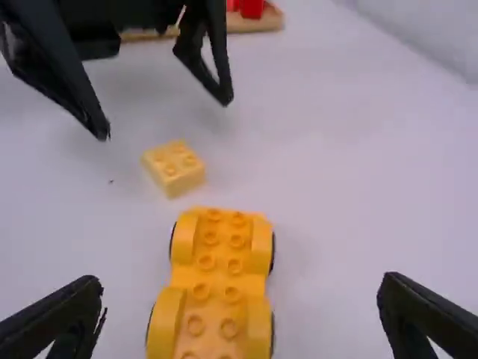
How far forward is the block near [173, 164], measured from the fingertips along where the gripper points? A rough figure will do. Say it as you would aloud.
one hundred twenty-two millimetres
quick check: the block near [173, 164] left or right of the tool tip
left
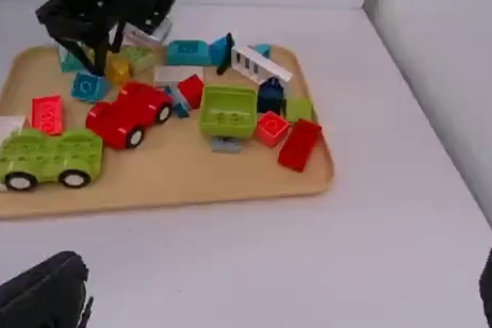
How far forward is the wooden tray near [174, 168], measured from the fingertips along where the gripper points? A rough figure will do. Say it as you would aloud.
three hundred twenty-four millimetres
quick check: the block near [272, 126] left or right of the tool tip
left
